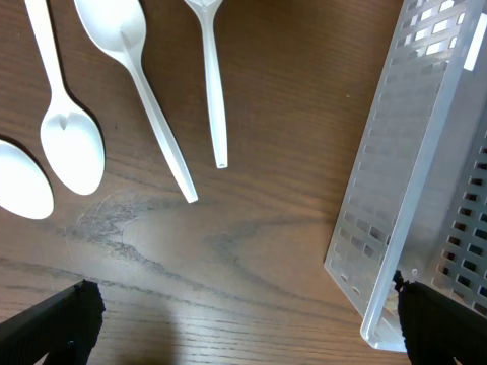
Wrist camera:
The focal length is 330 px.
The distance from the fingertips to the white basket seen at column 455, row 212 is two hundred sixty-eight millimetres.
